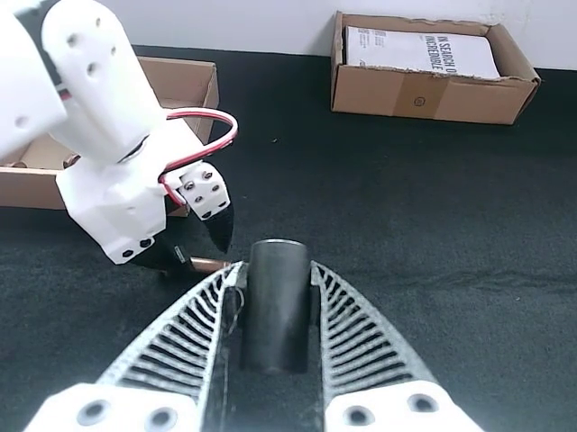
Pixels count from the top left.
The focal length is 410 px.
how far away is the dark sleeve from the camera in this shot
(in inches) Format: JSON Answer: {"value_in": 4.8}
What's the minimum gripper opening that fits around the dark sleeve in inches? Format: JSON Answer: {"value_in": 0.8}
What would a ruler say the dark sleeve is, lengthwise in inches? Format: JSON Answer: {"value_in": 1.5}
